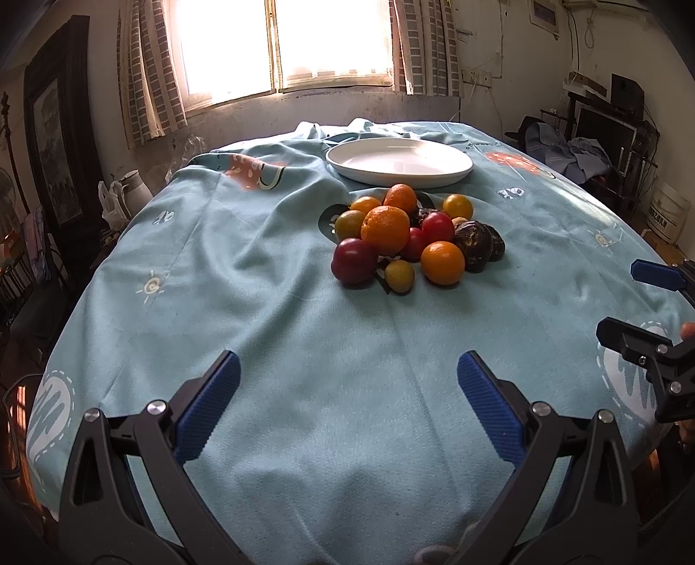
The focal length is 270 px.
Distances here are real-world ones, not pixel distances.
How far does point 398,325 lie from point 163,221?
389mm

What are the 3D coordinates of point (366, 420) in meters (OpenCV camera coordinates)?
(0.011, 0.084, 0.139)

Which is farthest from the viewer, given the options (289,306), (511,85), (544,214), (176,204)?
(511,85)

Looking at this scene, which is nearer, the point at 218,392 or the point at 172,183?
the point at 218,392

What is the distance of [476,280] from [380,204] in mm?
139

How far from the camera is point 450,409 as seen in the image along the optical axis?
5.36 inches

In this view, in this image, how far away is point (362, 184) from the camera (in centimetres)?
38.0

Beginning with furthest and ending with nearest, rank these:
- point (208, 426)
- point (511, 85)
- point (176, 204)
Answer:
point (511, 85) > point (176, 204) > point (208, 426)

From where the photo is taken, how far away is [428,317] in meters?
0.20

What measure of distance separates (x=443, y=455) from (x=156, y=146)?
1.57 m

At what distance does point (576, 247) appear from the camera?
223mm

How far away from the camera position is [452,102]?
1.09m

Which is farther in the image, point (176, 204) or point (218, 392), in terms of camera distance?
point (176, 204)

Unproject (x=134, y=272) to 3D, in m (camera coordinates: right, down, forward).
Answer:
(-0.268, -0.004, 0.257)

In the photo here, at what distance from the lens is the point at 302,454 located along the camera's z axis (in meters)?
0.12

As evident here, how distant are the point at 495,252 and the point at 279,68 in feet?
3.93

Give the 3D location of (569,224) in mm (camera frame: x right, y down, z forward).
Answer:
(316, -73, 279)

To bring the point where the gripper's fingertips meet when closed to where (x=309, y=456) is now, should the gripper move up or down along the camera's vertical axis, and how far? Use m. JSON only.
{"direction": "down", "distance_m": 0.064}

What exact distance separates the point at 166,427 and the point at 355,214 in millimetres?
243

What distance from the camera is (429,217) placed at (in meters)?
0.23

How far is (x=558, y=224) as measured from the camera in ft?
0.93

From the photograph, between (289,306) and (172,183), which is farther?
(172,183)

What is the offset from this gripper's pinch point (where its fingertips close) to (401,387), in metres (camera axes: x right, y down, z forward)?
(0.034, 0.035, 0.024)

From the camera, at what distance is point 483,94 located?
3.438 ft

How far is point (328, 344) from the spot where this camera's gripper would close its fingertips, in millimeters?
59

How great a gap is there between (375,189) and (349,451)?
11.53 inches

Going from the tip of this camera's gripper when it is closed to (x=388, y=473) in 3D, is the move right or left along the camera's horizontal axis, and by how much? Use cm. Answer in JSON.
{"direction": "right", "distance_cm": 2.1}
